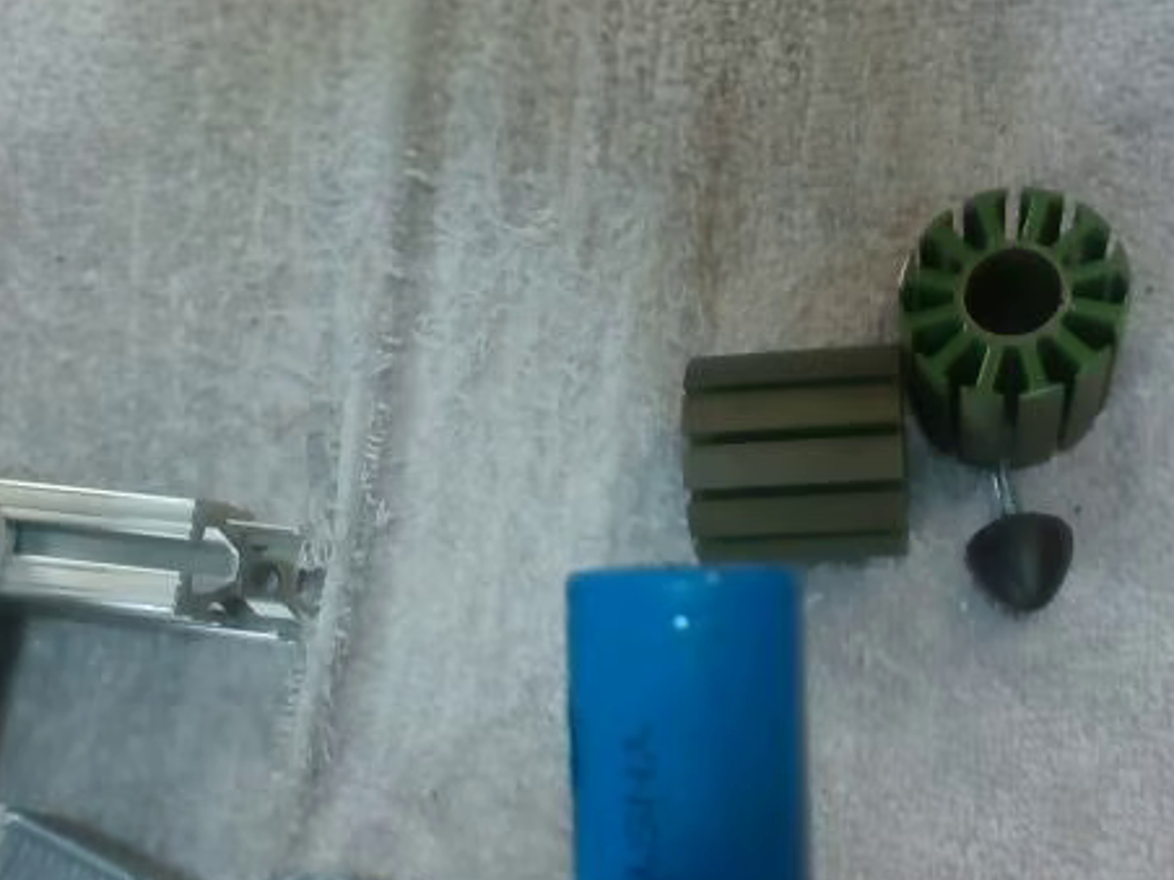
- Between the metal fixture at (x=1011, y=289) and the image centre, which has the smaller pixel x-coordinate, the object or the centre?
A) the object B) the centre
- B
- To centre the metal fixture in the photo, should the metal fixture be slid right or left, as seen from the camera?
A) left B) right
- A
